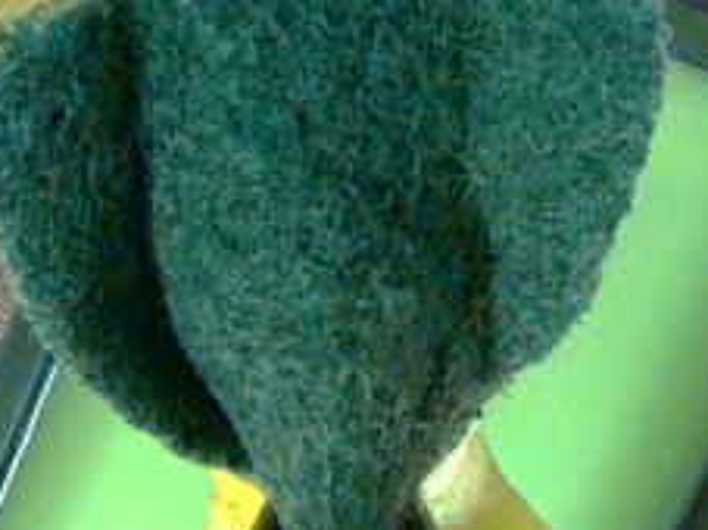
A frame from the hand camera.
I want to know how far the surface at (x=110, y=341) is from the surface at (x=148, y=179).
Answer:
Somewhere around 0.5 inches.
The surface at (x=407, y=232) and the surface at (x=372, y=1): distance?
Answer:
About 0.7 inches.
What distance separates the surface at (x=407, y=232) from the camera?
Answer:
Its depth is about 3.2 inches.
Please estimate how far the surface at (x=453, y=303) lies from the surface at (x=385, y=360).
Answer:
approx 0.3 inches
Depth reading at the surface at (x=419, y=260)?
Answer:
Around 3.2 inches.
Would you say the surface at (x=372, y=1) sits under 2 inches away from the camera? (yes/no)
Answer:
No
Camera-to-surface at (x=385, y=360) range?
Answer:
Maybe 3.2 inches.
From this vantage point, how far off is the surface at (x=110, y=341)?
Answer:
Roughly 3.3 inches from the viewpoint.
